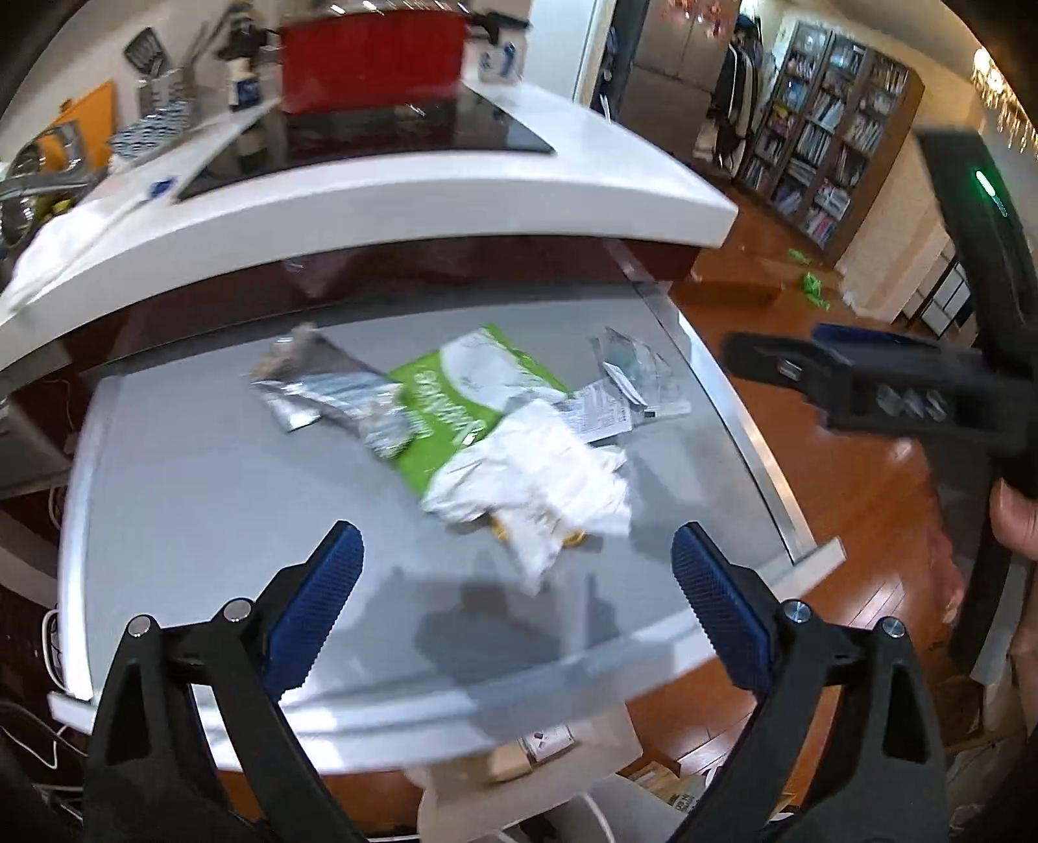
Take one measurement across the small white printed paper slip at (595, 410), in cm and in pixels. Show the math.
Actual size ≈ 4.0 cm
Edges: (581, 389), (612, 436)
Size in the image = √((612 - 581)² + (436 - 389)²) = 56 px
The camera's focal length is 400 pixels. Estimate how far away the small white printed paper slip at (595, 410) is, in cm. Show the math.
Depth = focal length × actual size / size in the image = 400 × 4.0 / 56 = 28.6 cm
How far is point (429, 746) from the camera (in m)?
0.132
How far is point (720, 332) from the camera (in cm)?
157.3
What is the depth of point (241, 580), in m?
0.172
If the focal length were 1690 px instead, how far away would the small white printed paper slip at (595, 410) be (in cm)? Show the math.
Depth = focal length × actual size / size in the image = 1690 × 4.0 / 56 = 120.7 cm
